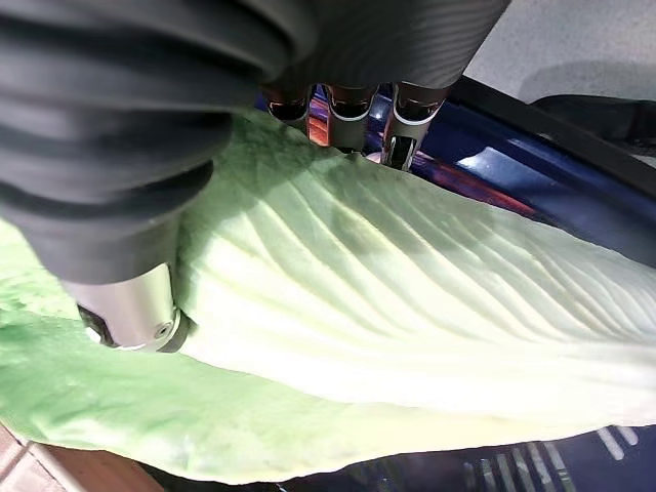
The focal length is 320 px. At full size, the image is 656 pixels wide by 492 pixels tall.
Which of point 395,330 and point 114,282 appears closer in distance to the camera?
point 114,282

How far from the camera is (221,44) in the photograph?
0.044 meters

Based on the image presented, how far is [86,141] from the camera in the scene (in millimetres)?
43

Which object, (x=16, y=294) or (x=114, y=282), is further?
(x=16, y=294)

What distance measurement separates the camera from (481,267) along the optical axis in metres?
0.093

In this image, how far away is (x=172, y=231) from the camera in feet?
0.219

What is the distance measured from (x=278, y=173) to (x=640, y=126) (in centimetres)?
59.3

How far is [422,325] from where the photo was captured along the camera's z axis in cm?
8.9

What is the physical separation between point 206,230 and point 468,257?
2.86 inches

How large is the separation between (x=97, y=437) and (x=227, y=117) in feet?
0.334

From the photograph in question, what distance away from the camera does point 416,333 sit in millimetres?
90

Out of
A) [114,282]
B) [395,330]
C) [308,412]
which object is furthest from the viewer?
[308,412]

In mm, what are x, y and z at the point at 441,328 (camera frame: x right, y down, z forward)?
(36, 19, 90)

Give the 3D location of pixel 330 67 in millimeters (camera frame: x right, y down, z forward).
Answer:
(4, -43, 72)

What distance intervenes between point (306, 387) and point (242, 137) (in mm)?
78

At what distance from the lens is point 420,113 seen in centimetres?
11.5

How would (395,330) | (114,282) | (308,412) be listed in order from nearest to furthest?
1. (114,282)
2. (395,330)
3. (308,412)

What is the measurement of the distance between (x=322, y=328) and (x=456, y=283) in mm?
39

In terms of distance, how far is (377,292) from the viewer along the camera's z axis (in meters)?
0.086

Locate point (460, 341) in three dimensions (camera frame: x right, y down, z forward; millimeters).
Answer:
(42, 23, 93)

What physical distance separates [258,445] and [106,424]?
0.157ft

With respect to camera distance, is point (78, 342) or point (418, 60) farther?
point (78, 342)

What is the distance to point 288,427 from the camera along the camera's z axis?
115 millimetres
